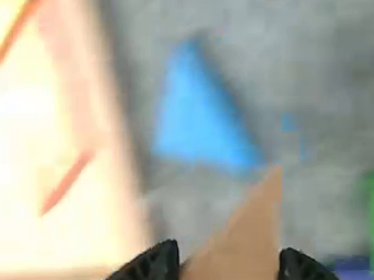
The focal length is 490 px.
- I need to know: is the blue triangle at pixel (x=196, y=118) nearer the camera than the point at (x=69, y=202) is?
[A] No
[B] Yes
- B
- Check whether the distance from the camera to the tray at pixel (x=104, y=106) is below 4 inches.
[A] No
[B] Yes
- A
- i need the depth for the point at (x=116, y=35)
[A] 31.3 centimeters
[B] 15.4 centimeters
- B
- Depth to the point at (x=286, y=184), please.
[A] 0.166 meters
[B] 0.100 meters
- A
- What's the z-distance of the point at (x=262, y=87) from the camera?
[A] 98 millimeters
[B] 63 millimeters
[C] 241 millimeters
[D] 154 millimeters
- D
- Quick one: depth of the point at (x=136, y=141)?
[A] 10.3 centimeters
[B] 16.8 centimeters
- B
